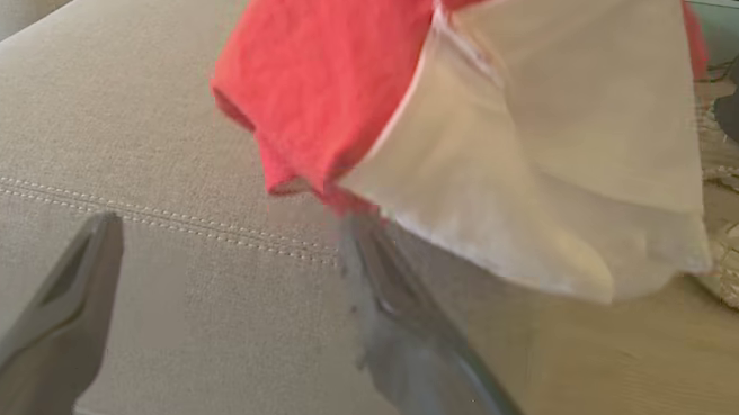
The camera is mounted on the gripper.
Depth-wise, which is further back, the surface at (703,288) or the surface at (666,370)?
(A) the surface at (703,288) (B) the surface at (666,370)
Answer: A
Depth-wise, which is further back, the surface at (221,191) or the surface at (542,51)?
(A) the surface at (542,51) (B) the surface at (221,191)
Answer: B
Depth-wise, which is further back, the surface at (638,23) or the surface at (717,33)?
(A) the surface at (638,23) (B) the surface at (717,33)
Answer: B
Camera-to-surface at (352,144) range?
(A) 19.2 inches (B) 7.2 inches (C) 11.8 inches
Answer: B
